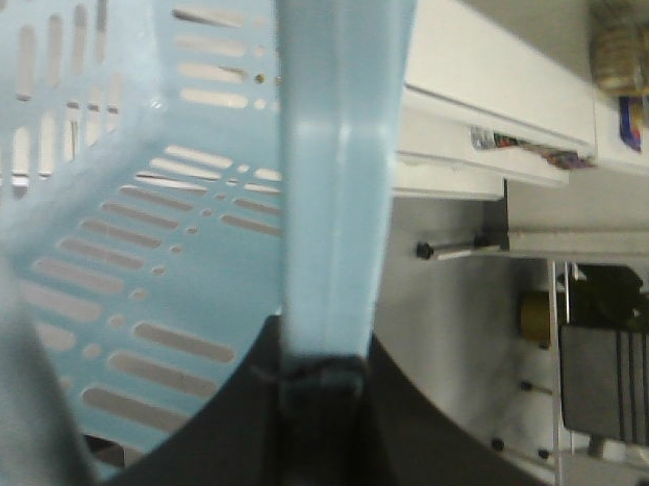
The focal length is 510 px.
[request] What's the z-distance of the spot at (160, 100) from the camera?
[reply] Somewhere near 0.347 metres.
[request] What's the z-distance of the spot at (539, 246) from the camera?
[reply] Somewhere near 2.316 metres.
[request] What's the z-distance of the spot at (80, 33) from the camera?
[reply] Somewhere near 0.264 metres.
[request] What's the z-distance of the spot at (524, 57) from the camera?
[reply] Somewhere near 0.853 metres.
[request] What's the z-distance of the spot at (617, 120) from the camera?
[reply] Somewhere near 1.339 metres.
